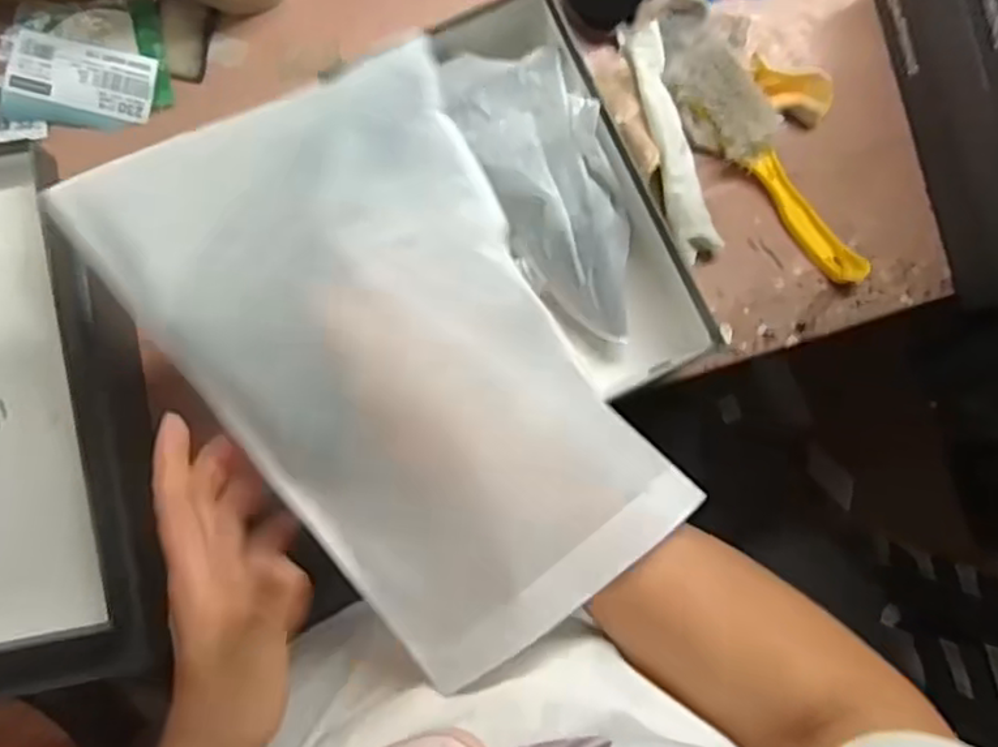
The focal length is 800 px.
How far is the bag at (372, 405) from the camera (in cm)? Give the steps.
Edges: (217, 121), (556, 626)
Actual size across the view ≈ 29.7 cm
Apparent size = √((556 − 217)² + (626 − 121)²) = 608 px
Depth = focal length × actual size / apparent size = 800 × 29.7 / 608 = 39.1 cm
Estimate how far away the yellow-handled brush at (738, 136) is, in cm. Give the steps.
Edges: (665, 58), (871, 265)
Actual size across the view ≈ 23.8 cm
Apparent size = √((871 − 665)² + (265 − 58)²) = 292 px
Depth = focal length × actual size / apparent size = 800 × 23.8 / 292 = 65.2 cm
